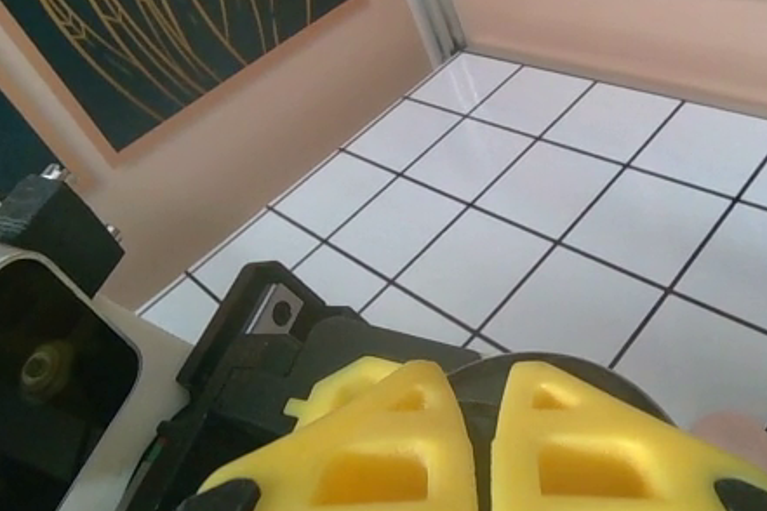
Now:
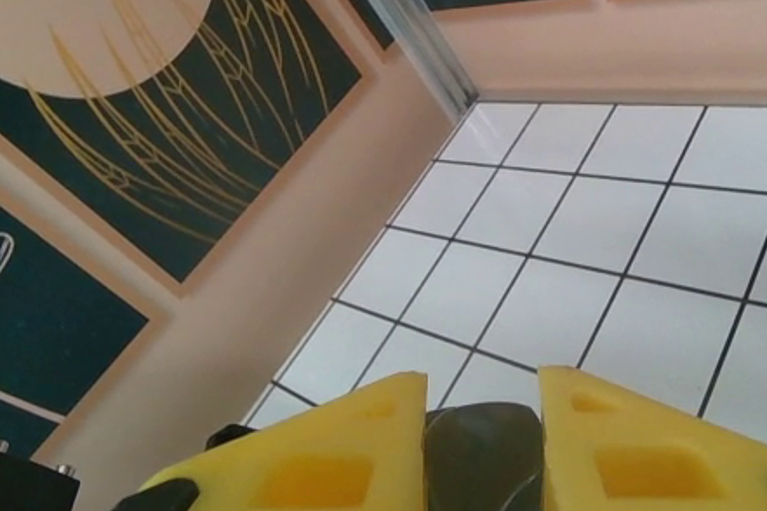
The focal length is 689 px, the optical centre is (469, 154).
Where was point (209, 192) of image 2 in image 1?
[168, 68]
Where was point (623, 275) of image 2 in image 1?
[557, 242]
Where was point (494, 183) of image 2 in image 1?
[457, 131]
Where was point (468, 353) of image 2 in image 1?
[385, 284]
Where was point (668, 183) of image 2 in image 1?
[626, 165]
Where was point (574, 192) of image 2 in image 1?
[532, 155]
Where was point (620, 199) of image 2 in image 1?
[574, 170]
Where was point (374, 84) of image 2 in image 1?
[364, 7]
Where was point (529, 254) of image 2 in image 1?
[471, 204]
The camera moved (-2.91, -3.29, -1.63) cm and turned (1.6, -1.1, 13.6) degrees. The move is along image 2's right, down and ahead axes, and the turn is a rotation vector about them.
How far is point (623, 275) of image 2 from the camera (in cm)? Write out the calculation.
In image 1: (557, 242)
Lens distortion: small
With the camera's turn undone = (557, 242) rotated by (-1.6, 1.1, -13.6) degrees = (591, 237)
Parallax in y = 237 − 275 = -38 px
Pixels from centre = 237 − 154 = 83 px
Depth = (focal length × move down − pixels from centre × move ahead) ÷ parallax = (689 × (-3.29) − 83 × (-1.63)) ÷ (-38) = (-2266.81 − (-135.29)) ÷ (-38) = -2131.52 ÷ (-38) = 56.1 cm
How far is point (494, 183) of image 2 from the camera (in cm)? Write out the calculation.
In image 1: (457, 131)
Lens distortion: small
With the camera's turn undone = (457, 131) rotated by (-1.6, 1.1, -13.6) degrees = (467, 152)
Parallax in y = 152 − 183 = -31 px
Pixels from centre = 152 − 154 = -2 px
Depth = (focal length × move down − pixels from centre × move ahead) ÷ parallax = (689 × (-3.29) − (-2) × (-1.63)) ÷ (-31) = (-2266.81 − 3.26) ÷ (-31) = -2270.07 ÷ (-31) = 73.2 cm
